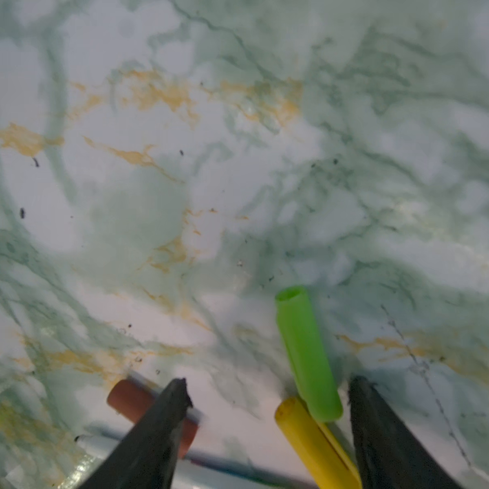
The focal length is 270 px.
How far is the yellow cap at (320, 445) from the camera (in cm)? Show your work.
Physical span: about 1.4 cm
Endpoints: (300, 459), (333, 437)
Apparent span = sqrt((333 - 300)^2 + (459 - 437)^2) = 40 px
Depth = focal length * physical span / apparent span = 270 * 1.4 / 40 = 9.4 cm
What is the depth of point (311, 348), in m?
0.089
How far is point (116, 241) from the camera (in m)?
0.111
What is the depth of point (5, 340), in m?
0.149
